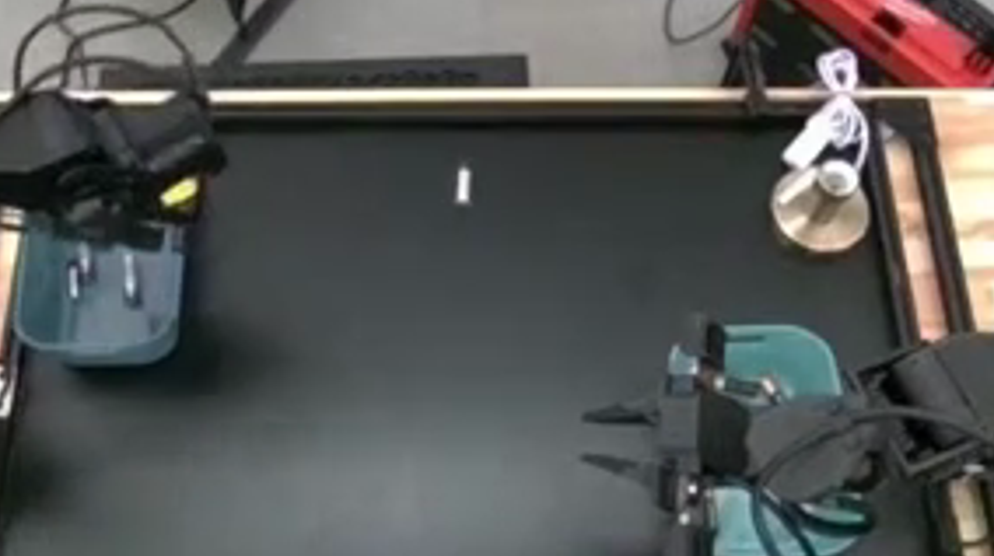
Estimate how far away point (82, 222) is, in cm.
81.0
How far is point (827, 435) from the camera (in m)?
0.654
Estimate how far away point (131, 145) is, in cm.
80.9
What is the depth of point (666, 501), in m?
0.775
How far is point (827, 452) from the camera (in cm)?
65.1
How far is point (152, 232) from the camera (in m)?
0.950
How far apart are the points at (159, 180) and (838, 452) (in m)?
0.507
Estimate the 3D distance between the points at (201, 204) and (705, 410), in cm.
45.6
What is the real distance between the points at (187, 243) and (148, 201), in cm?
5.0
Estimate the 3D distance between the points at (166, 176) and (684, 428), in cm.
41.6
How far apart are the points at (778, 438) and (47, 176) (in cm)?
49.9
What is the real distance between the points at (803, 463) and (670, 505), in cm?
13.9
